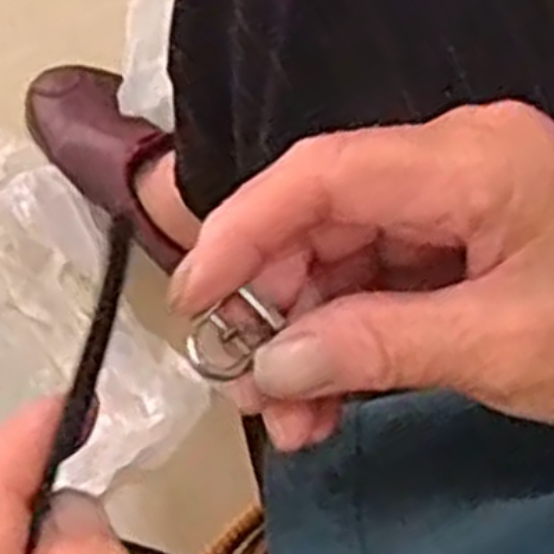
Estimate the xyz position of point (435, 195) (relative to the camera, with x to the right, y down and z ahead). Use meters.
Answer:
(0.033, -0.017, 0.229)

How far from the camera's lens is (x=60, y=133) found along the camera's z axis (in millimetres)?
808

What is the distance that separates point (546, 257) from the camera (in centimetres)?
23.4

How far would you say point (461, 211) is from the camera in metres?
0.230

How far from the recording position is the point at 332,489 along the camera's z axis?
37.0 cm

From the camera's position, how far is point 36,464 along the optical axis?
244 millimetres

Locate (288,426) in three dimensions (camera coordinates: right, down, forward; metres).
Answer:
(0.002, 0.033, 0.253)

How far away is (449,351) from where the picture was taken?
0.233m

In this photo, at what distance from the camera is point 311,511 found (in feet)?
1.194

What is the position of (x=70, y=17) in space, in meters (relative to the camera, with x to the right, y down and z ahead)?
(-0.170, -0.213, 0.889)

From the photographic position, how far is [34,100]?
837mm

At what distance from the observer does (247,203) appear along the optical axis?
23.0 cm
